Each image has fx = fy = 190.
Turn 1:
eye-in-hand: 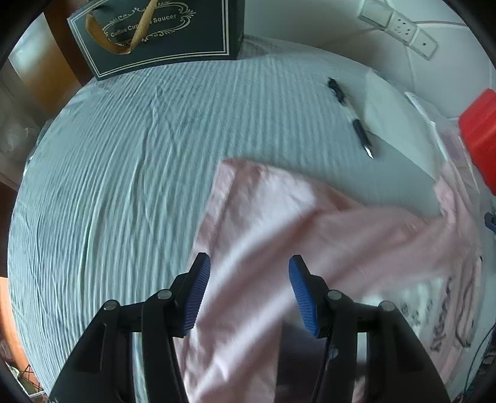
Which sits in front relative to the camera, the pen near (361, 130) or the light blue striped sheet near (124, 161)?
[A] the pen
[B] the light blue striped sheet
B
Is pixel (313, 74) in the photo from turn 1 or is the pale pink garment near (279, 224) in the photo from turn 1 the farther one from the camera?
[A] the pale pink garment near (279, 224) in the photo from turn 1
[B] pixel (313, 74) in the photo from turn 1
B
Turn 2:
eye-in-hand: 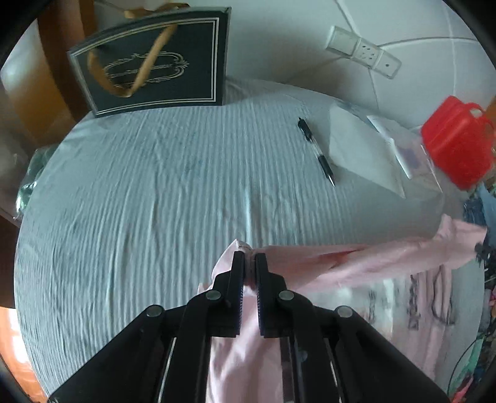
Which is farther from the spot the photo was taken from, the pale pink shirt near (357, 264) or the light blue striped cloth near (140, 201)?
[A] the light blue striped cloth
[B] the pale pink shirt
A
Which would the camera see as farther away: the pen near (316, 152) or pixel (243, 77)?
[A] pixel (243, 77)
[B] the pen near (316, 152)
A
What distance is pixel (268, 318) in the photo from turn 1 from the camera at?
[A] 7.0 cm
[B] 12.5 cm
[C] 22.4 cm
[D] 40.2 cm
B
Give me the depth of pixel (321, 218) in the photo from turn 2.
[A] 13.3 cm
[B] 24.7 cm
B
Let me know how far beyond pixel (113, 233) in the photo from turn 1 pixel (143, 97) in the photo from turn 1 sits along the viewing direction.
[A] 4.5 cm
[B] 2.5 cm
A
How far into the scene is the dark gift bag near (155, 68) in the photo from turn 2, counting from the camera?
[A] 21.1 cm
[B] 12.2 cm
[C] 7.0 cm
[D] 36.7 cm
A
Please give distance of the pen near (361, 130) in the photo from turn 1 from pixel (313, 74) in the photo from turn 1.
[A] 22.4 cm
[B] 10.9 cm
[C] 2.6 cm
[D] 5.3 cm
B
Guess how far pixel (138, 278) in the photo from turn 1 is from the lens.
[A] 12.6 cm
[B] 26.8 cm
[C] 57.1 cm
A
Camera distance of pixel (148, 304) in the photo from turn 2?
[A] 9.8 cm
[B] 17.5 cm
B
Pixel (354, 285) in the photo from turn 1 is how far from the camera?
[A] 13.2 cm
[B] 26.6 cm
A
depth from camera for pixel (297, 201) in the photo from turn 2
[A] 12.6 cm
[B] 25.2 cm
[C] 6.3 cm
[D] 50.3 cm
B
